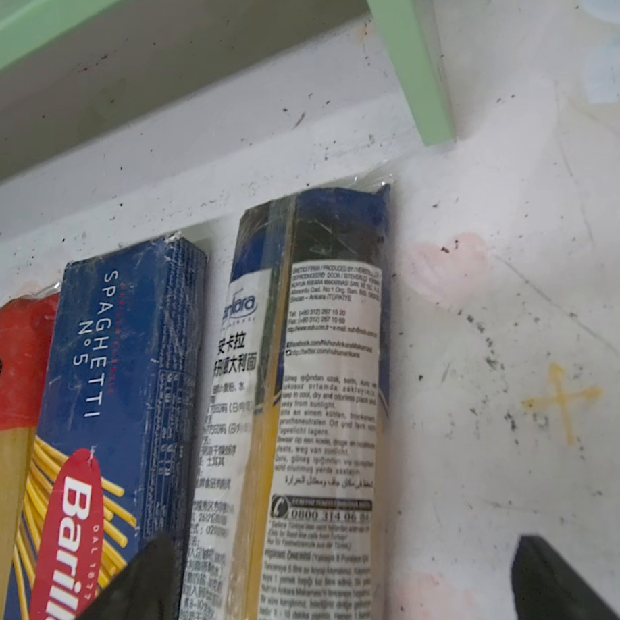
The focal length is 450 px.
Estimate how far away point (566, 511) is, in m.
0.149
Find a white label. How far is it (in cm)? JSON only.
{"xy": [318, 587], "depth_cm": 14.3}
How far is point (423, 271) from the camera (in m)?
0.194
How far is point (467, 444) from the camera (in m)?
0.167
